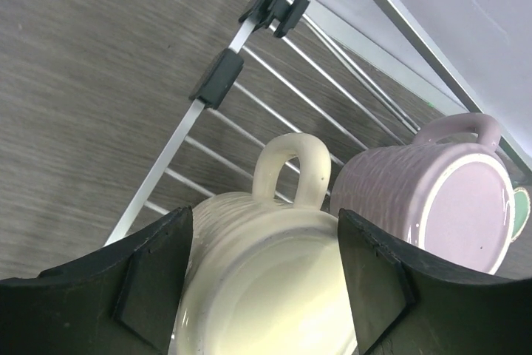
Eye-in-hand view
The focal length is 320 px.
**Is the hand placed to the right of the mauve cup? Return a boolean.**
False

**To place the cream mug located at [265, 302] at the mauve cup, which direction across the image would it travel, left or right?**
Right

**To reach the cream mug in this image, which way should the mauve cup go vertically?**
Down

